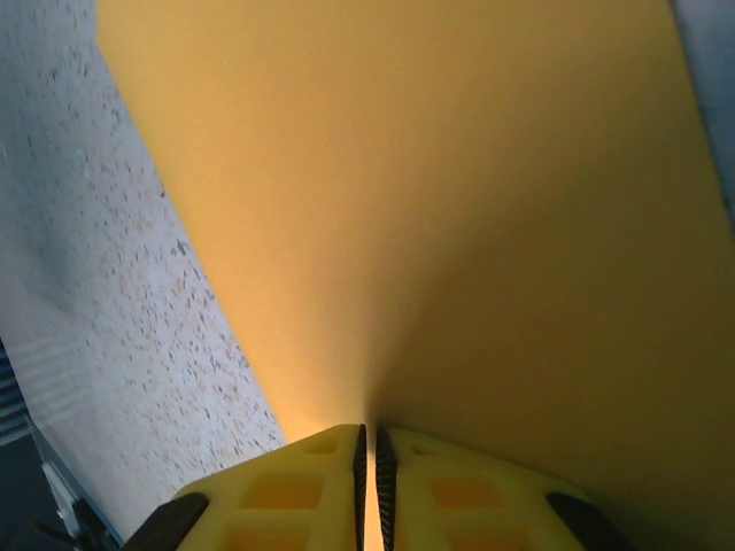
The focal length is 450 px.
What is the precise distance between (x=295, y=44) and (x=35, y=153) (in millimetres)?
193

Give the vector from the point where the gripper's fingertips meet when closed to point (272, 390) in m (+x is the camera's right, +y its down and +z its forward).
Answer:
(-0.027, -0.006, 0.024)

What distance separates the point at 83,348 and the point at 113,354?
55 millimetres

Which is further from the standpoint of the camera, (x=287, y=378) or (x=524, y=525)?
(x=287, y=378)

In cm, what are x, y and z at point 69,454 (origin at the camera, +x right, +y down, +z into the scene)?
(-28.4, 16.5, 42.1)

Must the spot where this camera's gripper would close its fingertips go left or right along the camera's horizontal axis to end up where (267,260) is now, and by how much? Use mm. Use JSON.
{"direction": "left", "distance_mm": 24}

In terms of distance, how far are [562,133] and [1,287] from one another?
19.49 inches

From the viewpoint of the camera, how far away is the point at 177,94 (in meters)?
0.104

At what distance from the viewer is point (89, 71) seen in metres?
0.138

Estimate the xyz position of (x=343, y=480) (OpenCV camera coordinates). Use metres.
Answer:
(-0.004, 0.030, 0.067)

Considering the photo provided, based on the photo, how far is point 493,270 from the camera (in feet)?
0.208

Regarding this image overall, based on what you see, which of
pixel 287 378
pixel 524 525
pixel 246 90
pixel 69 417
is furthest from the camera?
pixel 69 417

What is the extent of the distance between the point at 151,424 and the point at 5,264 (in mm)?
249

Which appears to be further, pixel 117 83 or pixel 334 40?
pixel 117 83

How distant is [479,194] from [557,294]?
0.017 metres

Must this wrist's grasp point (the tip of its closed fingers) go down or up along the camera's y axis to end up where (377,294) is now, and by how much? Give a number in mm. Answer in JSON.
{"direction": "up", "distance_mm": 32}

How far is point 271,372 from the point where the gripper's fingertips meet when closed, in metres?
0.036

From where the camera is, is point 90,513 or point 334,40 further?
point 90,513

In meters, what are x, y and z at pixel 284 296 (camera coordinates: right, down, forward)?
(-0.019, 0.004, 0.099)

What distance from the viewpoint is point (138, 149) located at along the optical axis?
0.430ft

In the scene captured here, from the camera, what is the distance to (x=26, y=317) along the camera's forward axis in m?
0.353

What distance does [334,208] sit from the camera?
80 millimetres

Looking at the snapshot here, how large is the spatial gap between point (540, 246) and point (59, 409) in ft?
1.475

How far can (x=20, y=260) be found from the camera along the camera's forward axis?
305mm

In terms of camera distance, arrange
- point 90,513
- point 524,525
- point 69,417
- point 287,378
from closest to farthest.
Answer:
1. point 524,525
2. point 287,378
3. point 69,417
4. point 90,513

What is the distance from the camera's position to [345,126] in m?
0.073

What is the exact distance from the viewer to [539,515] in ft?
0.189
